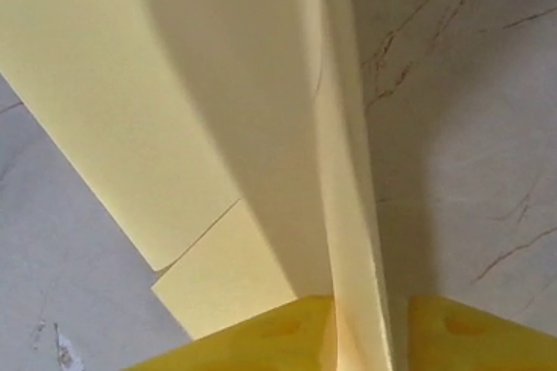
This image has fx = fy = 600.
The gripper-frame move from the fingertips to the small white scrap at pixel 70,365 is 6.1 centimetres to the left, 2.8 centimetres down and 1.6 centimetres forward.
